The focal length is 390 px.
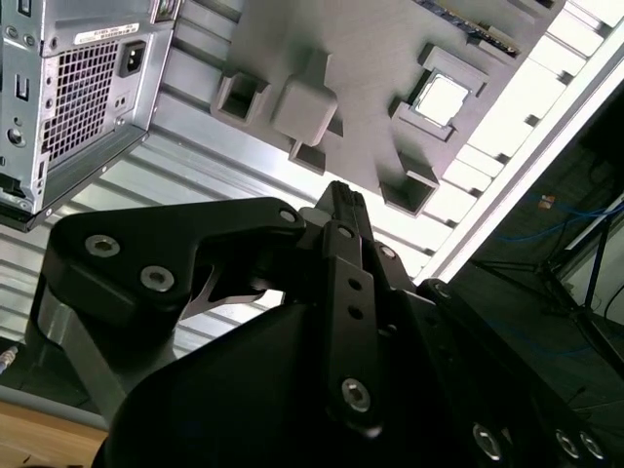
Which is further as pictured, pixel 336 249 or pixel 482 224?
pixel 482 224

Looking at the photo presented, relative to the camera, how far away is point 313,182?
0.38 m

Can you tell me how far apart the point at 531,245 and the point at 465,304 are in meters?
1.49

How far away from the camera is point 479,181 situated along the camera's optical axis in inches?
14.68

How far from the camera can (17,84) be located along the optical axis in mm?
173

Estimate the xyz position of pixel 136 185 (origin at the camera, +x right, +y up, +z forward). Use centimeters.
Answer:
(-17.9, 4.7, 39.3)

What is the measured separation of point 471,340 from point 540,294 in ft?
4.34

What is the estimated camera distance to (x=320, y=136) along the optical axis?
0.683 ft

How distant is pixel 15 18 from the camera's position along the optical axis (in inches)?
6.23

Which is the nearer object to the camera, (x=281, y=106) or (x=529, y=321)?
(x=281, y=106)

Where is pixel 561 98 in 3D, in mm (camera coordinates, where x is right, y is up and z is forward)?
(216, 115, 330)

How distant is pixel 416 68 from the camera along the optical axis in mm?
316

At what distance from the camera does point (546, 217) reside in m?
1.35

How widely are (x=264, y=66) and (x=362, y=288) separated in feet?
0.91

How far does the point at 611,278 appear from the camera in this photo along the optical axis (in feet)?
4.25

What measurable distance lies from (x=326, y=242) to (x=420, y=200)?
24.7cm

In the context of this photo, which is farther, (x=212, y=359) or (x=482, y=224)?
(x=482, y=224)
